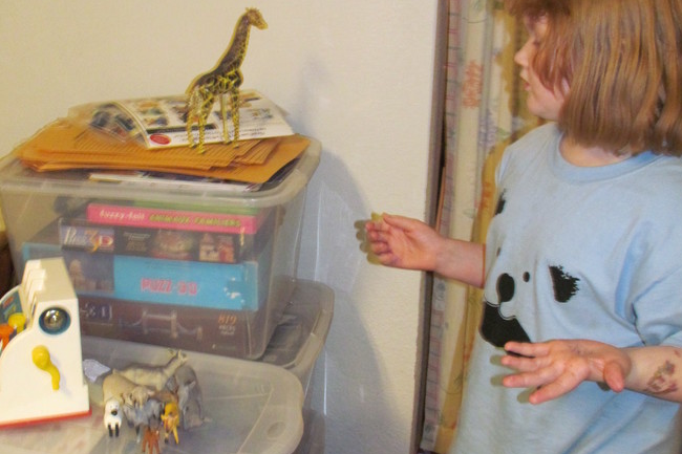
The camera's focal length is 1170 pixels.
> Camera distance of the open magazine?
Its depth is about 1.58 m.
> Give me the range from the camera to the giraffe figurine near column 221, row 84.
Approximately 1.54 m.
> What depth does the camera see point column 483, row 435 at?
Looks like 1.48 m.
